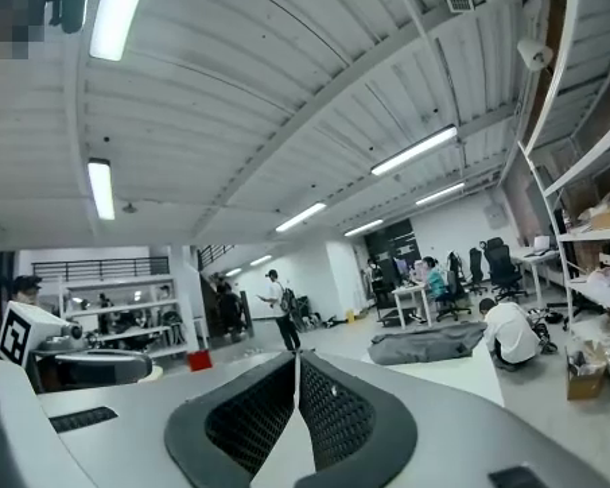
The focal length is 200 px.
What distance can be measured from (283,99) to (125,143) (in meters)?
1.66

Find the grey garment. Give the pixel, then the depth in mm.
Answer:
(428,344), 807 mm

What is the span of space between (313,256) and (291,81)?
4.64 metres

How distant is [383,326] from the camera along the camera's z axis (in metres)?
4.06

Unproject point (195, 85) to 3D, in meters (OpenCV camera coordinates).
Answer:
(-0.877, -1.314, 1.319)

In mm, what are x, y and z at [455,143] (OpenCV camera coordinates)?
(2211, -1488, 2466)

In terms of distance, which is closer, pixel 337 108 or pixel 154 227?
pixel 337 108

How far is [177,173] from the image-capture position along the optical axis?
231.0 cm

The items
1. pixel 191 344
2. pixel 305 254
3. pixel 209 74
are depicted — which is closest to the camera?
pixel 209 74

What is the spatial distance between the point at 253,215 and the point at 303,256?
231.8 cm

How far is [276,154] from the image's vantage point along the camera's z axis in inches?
87.33

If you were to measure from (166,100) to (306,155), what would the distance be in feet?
6.04

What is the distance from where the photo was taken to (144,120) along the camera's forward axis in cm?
142.7

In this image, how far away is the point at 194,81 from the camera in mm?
1277

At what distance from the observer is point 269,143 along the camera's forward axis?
220.5cm

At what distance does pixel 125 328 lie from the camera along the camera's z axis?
8.373 feet

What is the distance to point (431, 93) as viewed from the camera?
186.0 centimetres

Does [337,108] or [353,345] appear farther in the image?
[353,345]
